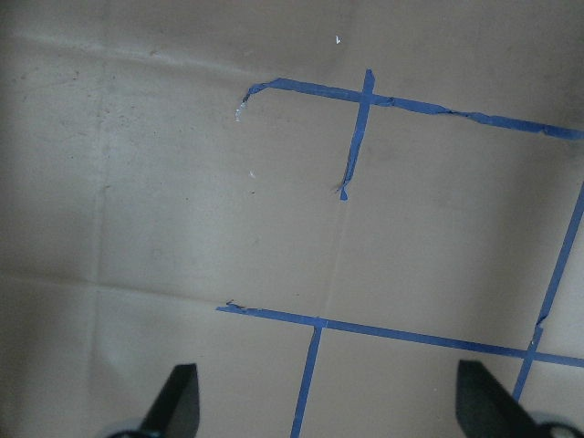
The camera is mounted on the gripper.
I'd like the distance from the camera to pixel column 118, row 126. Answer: 42 cm
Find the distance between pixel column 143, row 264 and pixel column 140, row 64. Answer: 20 cm
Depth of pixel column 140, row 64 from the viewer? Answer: 40 cm
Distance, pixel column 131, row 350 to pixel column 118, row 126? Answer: 25 cm
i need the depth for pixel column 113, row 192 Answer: 43 cm
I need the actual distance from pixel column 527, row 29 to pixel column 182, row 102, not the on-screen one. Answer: 34 cm
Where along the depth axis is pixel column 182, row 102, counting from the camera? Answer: 41 cm
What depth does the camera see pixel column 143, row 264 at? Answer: 45 cm
